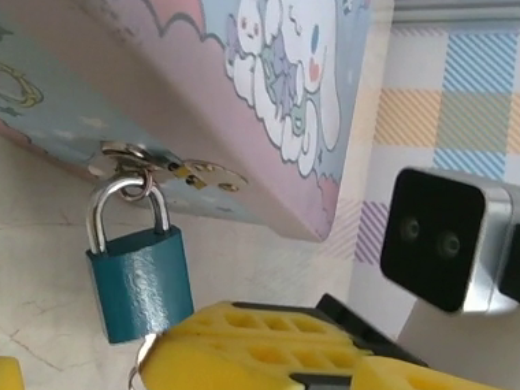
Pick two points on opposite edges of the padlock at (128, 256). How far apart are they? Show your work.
Real span ≈ 2.3 cm
Edges: (92, 265), (182, 245)
Span in the image = √((182 − 92)² + (265 − 245)²) = 92 px
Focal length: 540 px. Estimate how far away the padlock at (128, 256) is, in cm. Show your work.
Distance from the camera = focal length × real span ÷ span in the image = 540 × 2.3 ÷ 92 = 13.5 cm
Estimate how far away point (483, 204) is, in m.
0.158
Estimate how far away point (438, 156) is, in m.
0.749
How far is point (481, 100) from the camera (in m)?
0.746
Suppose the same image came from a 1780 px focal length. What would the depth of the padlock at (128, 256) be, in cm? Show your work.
Distance from the camera = focal length × real span ÷ span in the image = 1780 × 2.3 ÷ 92 = 44.5 cm
